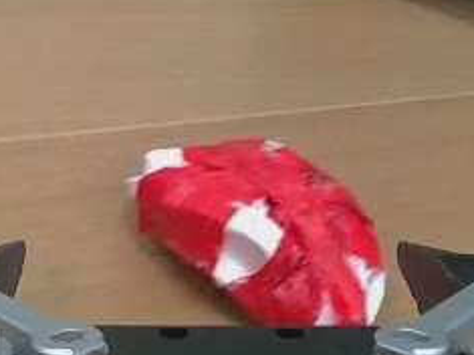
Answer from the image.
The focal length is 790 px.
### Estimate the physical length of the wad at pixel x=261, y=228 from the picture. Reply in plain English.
It's about 3.5 inches long.

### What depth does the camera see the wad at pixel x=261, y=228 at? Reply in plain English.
About 9.4 inches from the camera.

